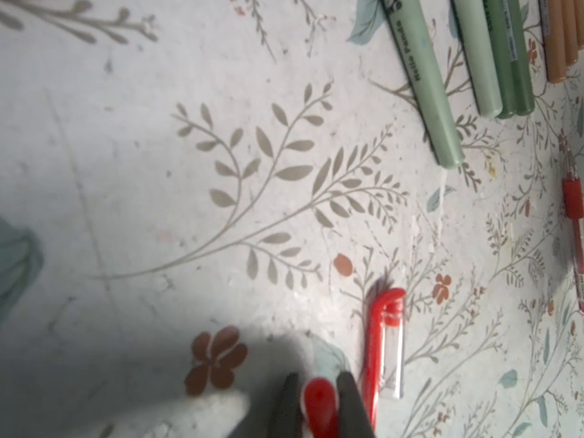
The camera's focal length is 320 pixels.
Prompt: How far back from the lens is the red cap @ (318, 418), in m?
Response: The red cap @ (318, 418) sits 0.079 m from the camera.

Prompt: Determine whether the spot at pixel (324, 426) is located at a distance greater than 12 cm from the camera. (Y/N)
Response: N

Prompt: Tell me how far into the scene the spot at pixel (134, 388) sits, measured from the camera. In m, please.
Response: The spot at pixel (134, 388) appears at a camera distance of 0.075 m.

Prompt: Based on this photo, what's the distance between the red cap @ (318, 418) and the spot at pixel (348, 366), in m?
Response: A straight line from the red cap @ (318, 418) to the spot at pixel (348, 366) would be 0.033 m long.

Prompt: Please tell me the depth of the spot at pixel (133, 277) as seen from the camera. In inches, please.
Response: The spot at pixel (133, 277) is at a depth of 2.9 in.

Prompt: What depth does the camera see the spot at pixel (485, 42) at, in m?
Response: Seen from the camera, the spot at pixel (485, 42) lies at a depth of 0.139 m.

